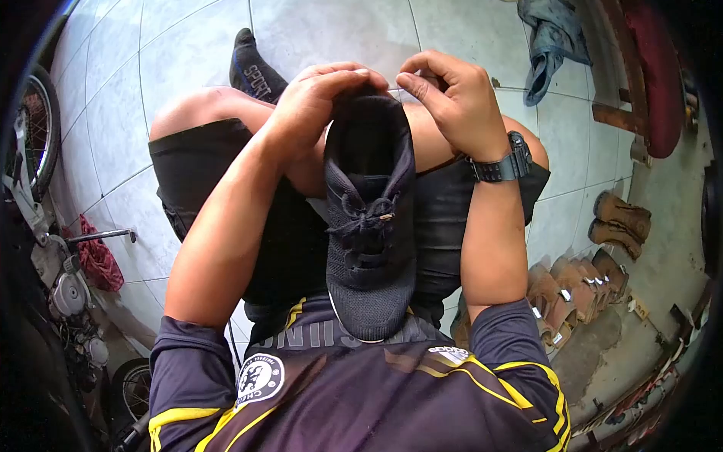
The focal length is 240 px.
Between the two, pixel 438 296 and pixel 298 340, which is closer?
pixel 298 340

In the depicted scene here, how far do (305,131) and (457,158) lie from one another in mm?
204

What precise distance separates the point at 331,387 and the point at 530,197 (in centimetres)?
35.1

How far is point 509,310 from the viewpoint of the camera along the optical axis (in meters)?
0.26

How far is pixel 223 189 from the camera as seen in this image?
0.20 m

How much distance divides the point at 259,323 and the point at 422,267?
0.861 ft

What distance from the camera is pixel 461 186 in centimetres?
28.7

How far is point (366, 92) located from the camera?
22.8 centimetres

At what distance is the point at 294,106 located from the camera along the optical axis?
0.596 ft

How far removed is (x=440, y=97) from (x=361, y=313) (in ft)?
0.78

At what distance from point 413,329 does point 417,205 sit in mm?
166

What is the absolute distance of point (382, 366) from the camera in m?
0.20

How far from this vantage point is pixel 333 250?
10.01 inches

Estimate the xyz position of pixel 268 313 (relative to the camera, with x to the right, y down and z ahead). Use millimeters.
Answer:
(-142, 134, 323)

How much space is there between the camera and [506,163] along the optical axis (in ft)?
0.64

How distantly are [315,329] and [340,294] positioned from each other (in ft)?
0.20

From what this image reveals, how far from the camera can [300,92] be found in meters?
0.18

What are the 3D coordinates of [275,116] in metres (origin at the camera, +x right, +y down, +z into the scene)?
(-0.080, -0.101, 0.192)

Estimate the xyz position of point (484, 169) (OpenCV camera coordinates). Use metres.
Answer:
(0.127, -0.057, 0.215)
